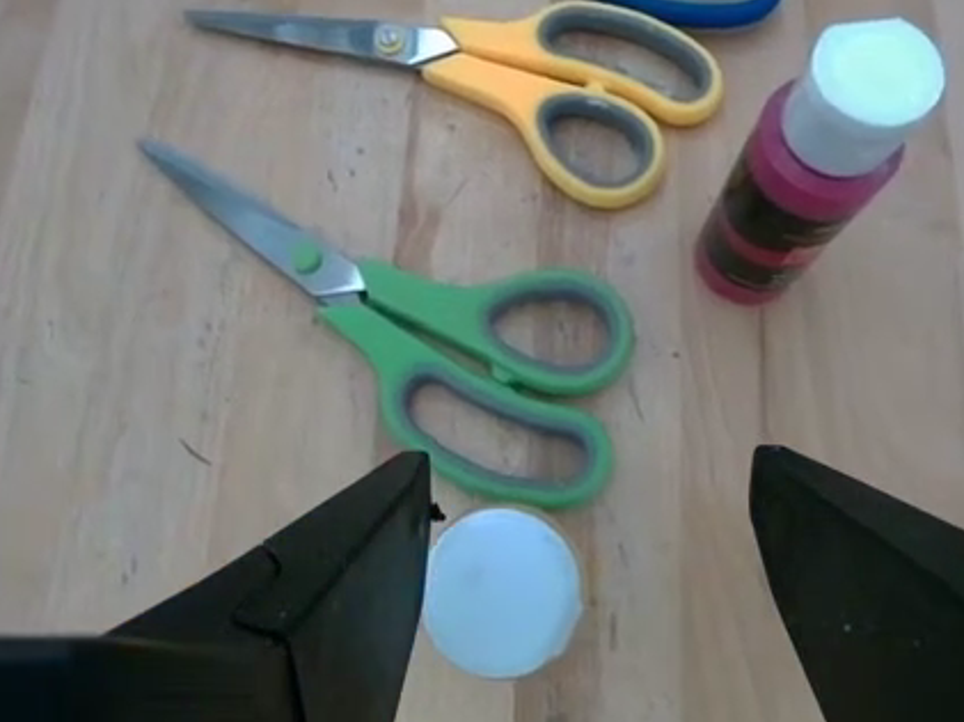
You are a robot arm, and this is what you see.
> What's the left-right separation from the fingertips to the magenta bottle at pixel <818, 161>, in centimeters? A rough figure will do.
right: 6 centimeters
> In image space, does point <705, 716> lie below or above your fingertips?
below
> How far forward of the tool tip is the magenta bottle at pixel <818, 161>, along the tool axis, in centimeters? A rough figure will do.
7 centimeters
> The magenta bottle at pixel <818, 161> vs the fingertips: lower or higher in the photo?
higher
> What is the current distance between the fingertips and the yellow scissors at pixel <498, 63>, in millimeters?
188 millimeters
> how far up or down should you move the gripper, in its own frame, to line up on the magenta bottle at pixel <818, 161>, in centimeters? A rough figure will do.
up: 4 centimeters
